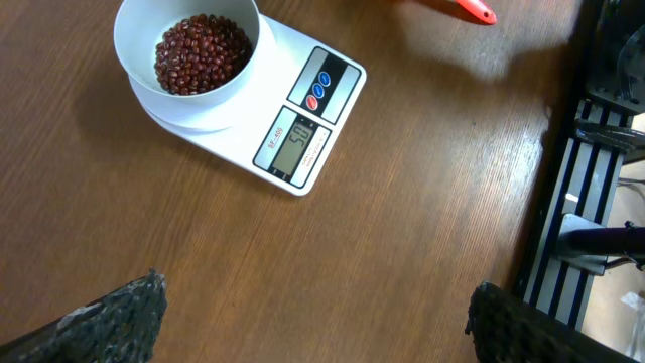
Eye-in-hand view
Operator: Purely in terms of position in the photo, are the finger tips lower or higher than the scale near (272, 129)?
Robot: lower
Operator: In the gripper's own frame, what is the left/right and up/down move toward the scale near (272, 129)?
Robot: 4.9 centimetres left / 2.3 centimetres down
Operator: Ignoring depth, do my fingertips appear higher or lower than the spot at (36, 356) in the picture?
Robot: higher
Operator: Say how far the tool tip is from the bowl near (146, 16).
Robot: 30.8 centimetres
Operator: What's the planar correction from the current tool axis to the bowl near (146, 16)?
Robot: 15.7 centimetres left / 7.7 centimetres up
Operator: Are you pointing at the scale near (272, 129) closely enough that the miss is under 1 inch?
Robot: no
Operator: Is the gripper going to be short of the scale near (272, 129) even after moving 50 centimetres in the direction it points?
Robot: no
